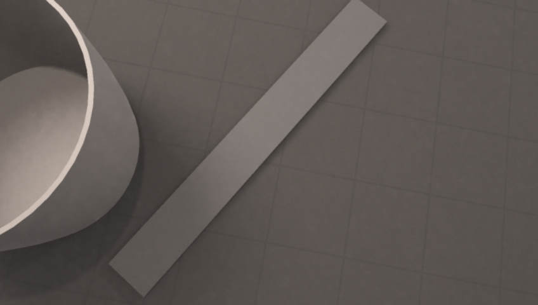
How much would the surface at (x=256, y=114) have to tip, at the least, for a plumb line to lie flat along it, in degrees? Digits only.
90
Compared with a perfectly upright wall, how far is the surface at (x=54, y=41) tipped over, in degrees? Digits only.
5
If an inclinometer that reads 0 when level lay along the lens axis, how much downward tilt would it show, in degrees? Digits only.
78
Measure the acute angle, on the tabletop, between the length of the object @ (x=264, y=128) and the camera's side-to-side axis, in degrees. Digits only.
49
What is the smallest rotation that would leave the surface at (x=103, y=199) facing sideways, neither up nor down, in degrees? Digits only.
5
